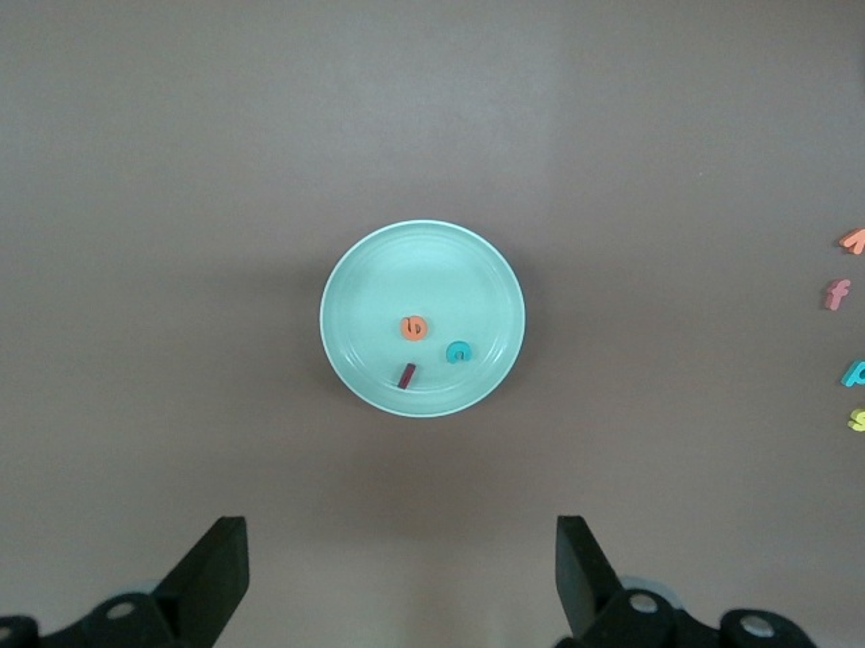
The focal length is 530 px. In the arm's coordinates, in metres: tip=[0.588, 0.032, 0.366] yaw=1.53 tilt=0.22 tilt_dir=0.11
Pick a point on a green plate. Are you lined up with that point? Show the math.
Green plate: pixel (434, 270)
Going straight down, the gripper lands at: (412, 280)
Offset right in the image ≈ 0.023 m
Offset up in the image ≈ 0.009 m
Image right, in the arm's axes = (cos(yaw), sin(yaw)) = (cos(1.53), sin(1.53)) = (0.041, 0.999)
Image up, in the arm's axes = (-sin(yaw), cos(yaw)) = (-0.999, 0.041)
Move = offset right × image right + offset up × image up = 0.023 × (0.041, 0.999) + 0.009 × (-0.999, 0.041) = (-0.008, 0.023) m
New position = tip + move = (0.588, 0.032) + (-0.008, 0.023) = (0.580, 0.055) m
Distance to move = √((-0.008)² + 0.023²) = 0.024 m
Lined up (within 0.02 m)? 0.024 ≥ 0.02, so no
